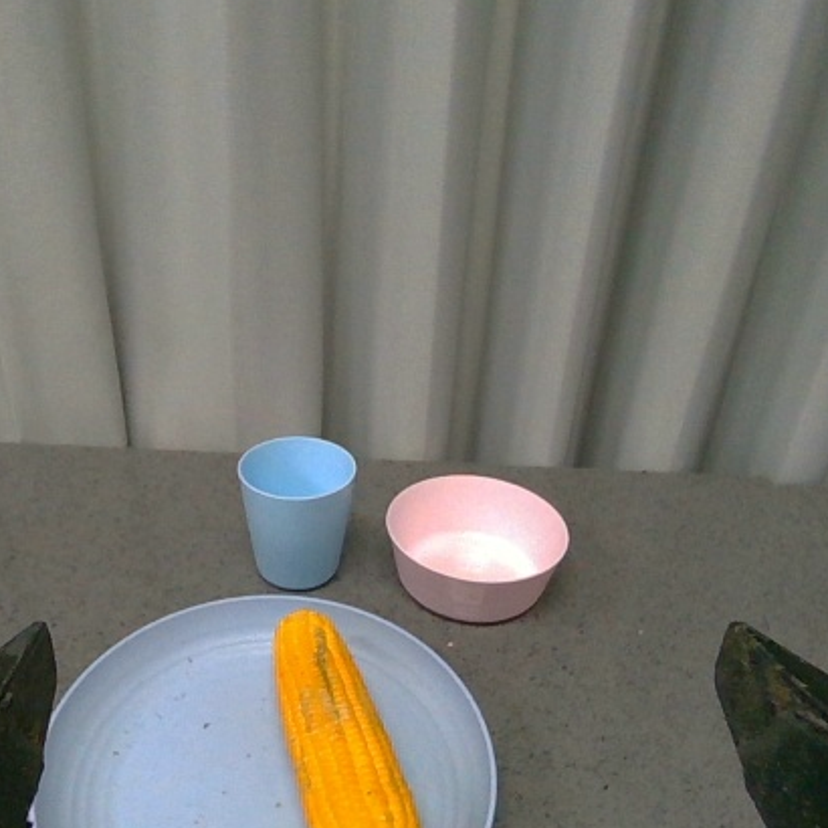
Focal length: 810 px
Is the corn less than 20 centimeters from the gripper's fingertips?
No
